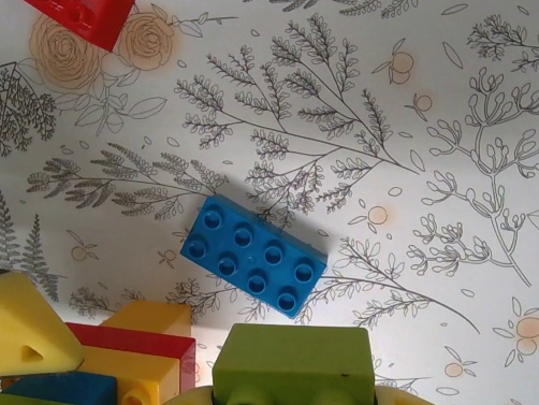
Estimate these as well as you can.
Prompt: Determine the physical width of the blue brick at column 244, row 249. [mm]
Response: 33mm

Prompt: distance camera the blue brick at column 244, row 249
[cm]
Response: 19cm

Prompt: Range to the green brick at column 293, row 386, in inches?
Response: 3in

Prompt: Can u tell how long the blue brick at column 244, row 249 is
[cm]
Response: 6cm

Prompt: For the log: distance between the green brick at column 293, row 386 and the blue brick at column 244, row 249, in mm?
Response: 118mm

